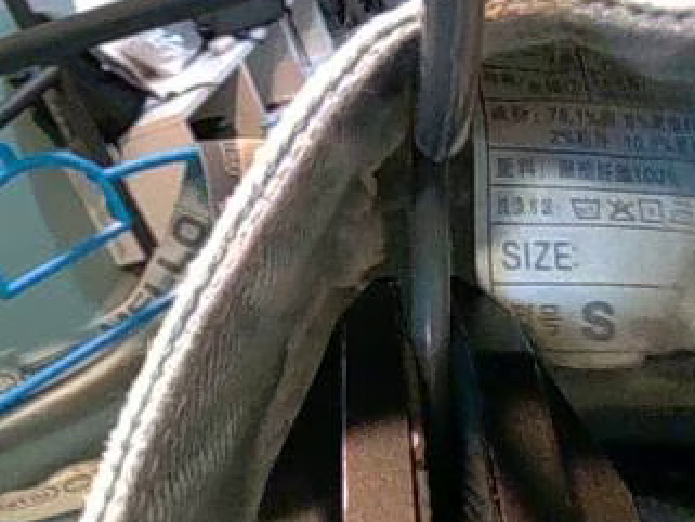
1. Which is closer to where the photo was taken from, pixel 117,11 or pixel 382,520?
The nearer one is pixel 382,520.
2. Would you say pixel 646,358 sits under 6 cm away from the camera? Yes or no?
No.
3. Estimate the camera's range to pixel 542,102.
10 cm, roughly.
4. Which one's further back, pixel 172,7 or pixel 496,466?
Probably pixel 172,7.
5. From pixel 542,102, how far is pixel 496,466?
I get 5 cm.
